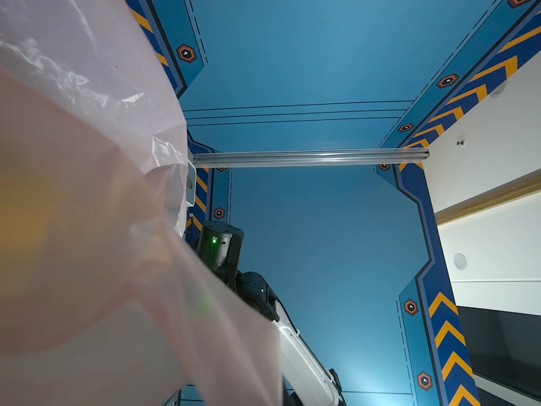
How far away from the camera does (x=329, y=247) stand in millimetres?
872

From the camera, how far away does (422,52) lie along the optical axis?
561mm

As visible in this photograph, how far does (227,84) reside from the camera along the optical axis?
2.020ft

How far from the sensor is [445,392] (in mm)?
745

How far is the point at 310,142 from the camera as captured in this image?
88.8cm

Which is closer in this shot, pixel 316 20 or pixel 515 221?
pixel 316 20

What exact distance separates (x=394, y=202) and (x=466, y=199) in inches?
65.16

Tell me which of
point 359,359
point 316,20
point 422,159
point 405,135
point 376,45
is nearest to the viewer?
point 316,20

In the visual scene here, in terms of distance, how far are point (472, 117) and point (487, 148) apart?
28.2cm

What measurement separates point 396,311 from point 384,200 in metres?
0.370

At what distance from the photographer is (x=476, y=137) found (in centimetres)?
197.1

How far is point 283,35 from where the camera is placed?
1.639 ft

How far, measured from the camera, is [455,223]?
2192mm

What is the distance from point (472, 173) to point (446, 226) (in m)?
0.522

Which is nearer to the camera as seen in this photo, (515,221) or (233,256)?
(233,256)

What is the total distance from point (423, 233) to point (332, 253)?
34.2 centimetres

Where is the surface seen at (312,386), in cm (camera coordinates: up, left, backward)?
(-26.6, -6.3, -36.4)

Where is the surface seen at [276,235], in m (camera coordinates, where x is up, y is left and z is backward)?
(-0.118, -0.016, -0.881)

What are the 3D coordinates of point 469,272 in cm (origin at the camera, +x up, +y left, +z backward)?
(-54.6, -166.8, -207.4)

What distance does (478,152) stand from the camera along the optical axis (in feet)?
6.454

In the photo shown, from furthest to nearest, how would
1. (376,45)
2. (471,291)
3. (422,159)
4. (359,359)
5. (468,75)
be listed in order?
(471,291) > (422,159) > (359,359) > (468,75) > (376,45)

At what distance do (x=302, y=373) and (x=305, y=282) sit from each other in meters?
0.480

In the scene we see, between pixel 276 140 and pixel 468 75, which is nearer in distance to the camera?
pixel 468 75
